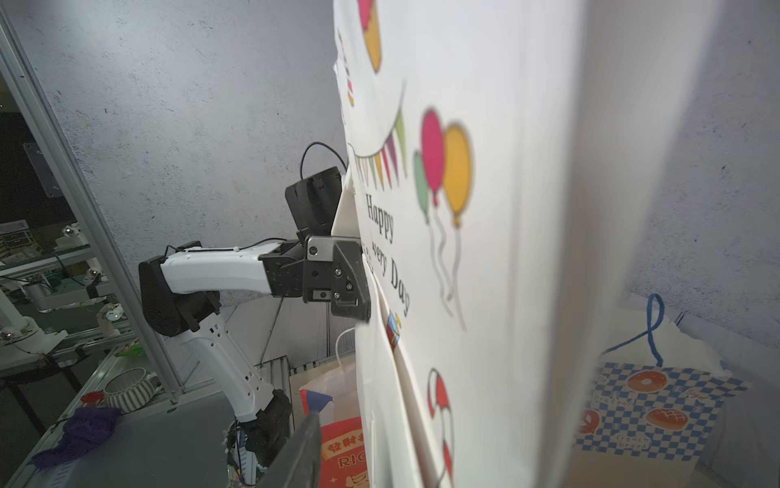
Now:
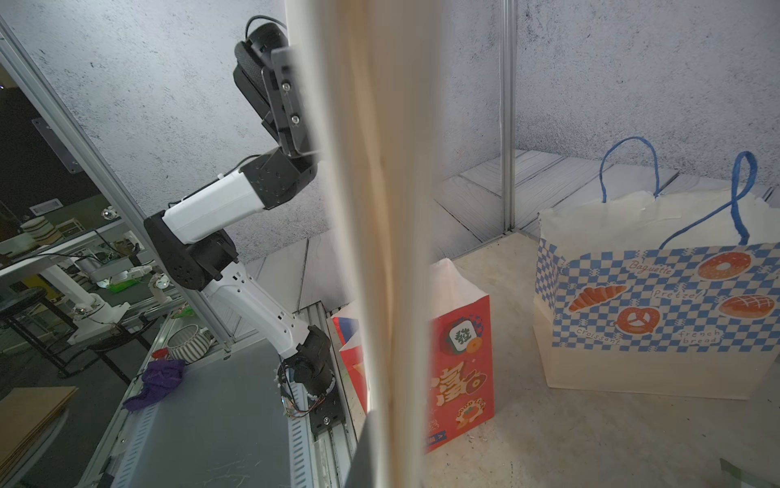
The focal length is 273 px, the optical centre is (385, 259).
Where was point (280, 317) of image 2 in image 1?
[248, 378]
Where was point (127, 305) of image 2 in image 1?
[64, 334]
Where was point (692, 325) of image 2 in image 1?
[625, 430]
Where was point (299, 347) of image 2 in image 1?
[259, 413]
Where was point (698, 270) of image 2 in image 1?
[627, 382]
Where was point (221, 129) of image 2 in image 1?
[218, 182]
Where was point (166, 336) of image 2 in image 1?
[103, 377]
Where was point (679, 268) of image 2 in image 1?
[612, 378]
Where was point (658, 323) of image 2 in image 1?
[598, 425]
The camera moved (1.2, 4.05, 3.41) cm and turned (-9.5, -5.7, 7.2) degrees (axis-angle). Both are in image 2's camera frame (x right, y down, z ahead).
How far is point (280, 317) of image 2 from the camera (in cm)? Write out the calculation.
Same point in image 1: (248, 378)
Lens distortion: small, but non-square pixels can throw off triangulation
Depth: about 49.7 cm
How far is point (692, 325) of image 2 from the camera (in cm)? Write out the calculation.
Same point in image 1: (625, 430)
Lens distortion: small, but non-square pixels can throw off triangulation
Depth: about 36.8 cm
